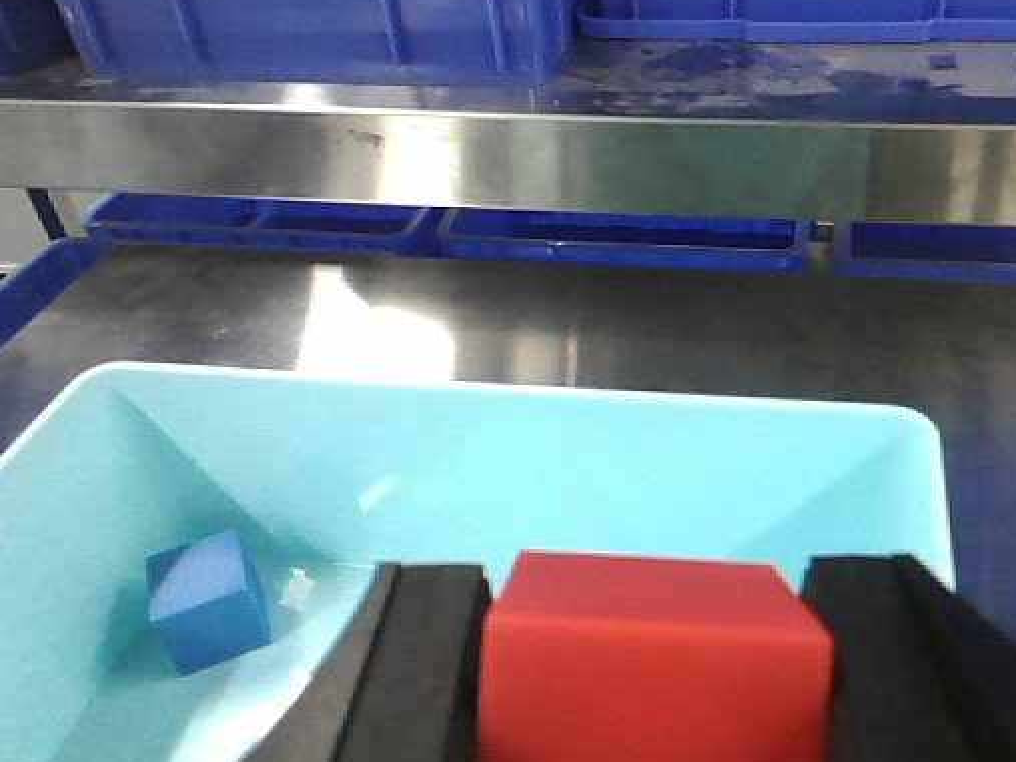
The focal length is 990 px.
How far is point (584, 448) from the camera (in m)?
0.37
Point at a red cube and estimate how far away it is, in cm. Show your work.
Pixel: (656, 688)
Edge pixels: (479, 711), (826, 711)
Apparent size = 826 - 479 = 347 px
Physical size ≈ 3.2 cm
Depth = focal length · physical size / apparent size = 990 · 3.2 / 347 = 9.1 cm
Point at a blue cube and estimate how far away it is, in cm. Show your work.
Pixel: (207, 608)
Edge pixels: (187, 546), (224, 658)
Apparent size = √((224 - 187)² + (658 - 546)²) = 118 px
Physical size ≈ 4.6 cm
Depth = focal length · physical size / apparent size = 990 · 4.6 / 118 = 38.6 cm
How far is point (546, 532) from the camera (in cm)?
39.7
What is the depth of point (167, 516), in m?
0.41
